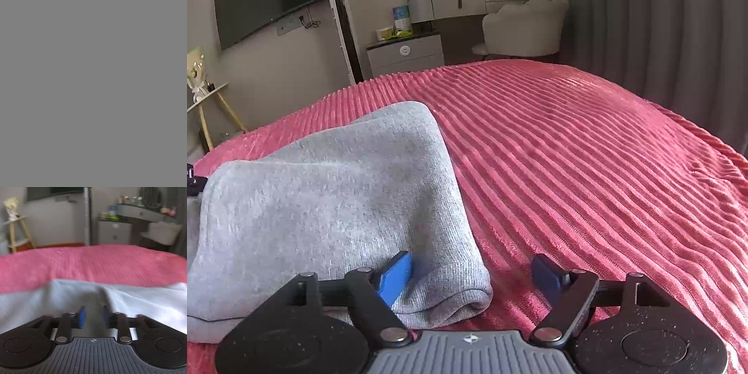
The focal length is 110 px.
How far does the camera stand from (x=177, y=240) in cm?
119.8

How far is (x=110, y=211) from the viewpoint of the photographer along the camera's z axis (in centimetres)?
141.7

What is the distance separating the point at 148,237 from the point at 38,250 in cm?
138.3

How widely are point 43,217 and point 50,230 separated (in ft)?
1.002

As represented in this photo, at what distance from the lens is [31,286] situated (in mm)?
272

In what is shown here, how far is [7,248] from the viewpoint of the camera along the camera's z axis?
62.60 inches

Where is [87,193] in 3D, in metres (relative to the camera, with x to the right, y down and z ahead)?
(-0.082, -1.210, 1.123)

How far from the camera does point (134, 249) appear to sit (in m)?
0.464

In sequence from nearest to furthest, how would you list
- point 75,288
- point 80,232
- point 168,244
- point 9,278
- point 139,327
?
point 139,327 < point 75,288 < point 9,278 < point 168,244 < point 80,232

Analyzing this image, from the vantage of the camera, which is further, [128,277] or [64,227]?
[64,227]

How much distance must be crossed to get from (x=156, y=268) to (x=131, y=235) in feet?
4.195

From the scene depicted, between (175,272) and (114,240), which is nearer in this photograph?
(175,272)

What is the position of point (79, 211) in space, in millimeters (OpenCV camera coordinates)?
(-234, -1176, 1537)

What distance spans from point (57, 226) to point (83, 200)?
0.669 m

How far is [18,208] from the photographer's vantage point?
52.80 inches

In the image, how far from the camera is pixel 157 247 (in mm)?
1629

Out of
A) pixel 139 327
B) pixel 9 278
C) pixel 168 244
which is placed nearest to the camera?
pixel 139 327

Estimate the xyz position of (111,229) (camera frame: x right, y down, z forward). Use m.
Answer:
(0.238, -0.682, 1.310)

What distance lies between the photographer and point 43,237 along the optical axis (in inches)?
71.40

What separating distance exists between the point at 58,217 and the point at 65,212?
0.502 ft

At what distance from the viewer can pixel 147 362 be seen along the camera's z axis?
38 mm

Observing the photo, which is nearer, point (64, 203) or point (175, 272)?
point (175, 272)

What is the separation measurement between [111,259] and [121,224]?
3.703 feet
